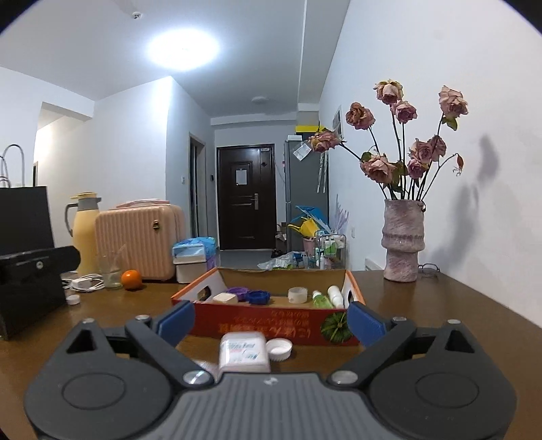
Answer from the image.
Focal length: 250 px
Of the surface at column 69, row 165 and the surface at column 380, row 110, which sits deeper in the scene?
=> the surface at column 69, row 165
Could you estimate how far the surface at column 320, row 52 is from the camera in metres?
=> approximately 2.0 meters
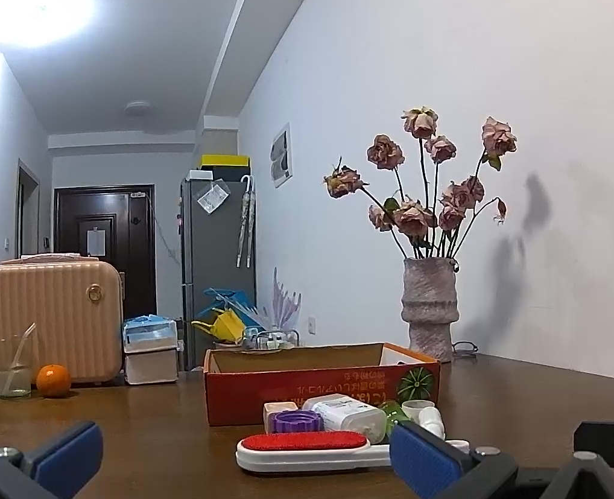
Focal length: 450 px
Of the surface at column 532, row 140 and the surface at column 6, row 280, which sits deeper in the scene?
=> the surface at column 532, row 140
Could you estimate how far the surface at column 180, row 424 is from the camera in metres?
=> approximately 0.5 meters
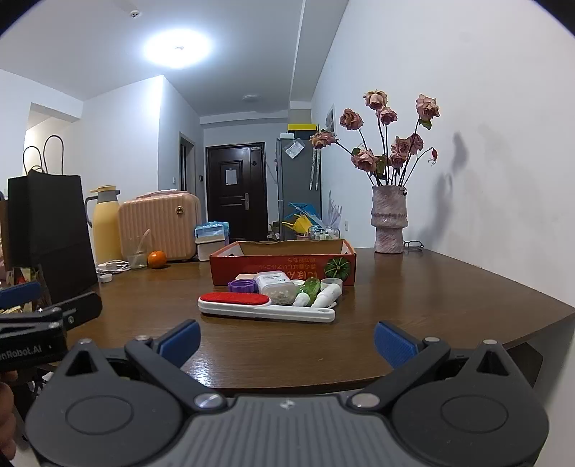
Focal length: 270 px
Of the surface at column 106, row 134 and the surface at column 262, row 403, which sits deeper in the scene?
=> the surface at column 106, row 134
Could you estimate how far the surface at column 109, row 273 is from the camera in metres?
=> approximately 0.7 meters
